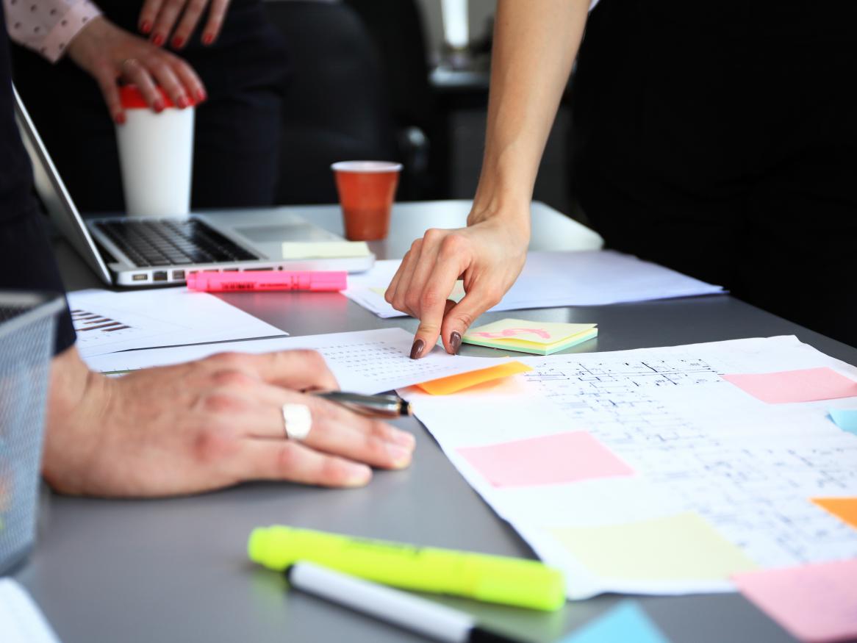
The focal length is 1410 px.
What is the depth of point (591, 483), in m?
0.680
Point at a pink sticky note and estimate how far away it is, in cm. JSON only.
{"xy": [546, 461], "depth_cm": 70.1}
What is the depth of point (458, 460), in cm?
70.5
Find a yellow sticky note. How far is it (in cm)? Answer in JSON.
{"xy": [655, 550], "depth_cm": 63.1}
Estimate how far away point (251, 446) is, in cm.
66.9
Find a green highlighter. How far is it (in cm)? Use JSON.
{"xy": [414, 566], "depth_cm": 59.9}
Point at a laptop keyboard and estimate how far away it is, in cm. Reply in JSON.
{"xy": [172, 242], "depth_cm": 109.5}
